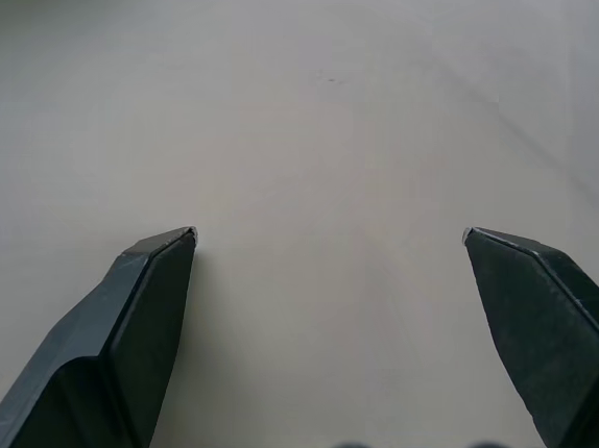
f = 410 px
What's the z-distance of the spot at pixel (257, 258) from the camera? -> 10.9 cm
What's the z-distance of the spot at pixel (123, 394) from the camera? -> 6.3 cm
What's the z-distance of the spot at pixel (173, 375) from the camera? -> 8.9 cm
